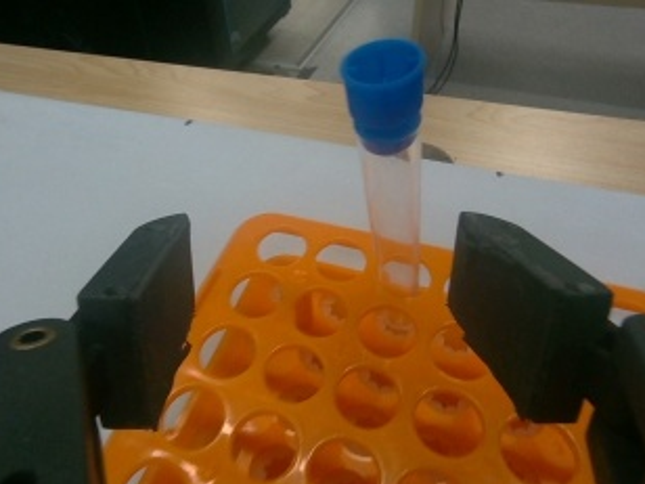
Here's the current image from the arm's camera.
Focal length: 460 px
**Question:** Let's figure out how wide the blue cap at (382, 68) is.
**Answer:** roughly 1.5 centimetres

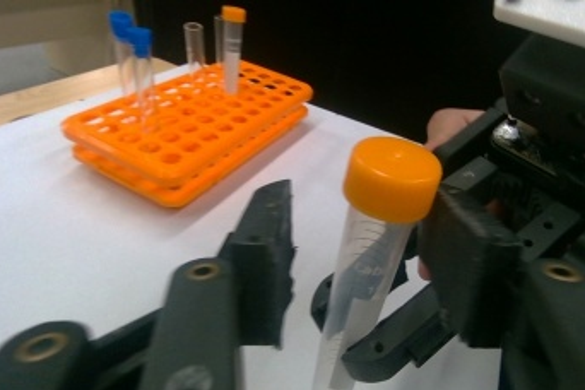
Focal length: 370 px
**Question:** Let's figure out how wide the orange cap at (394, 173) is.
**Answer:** roughly 1.7 centimetres

